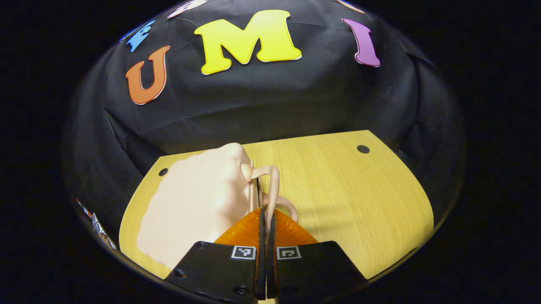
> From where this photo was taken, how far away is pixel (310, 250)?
6.0cm
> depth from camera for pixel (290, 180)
35.0cm
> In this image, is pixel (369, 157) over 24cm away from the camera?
yes
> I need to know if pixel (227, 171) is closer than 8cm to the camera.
no
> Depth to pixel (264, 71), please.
35.3cm
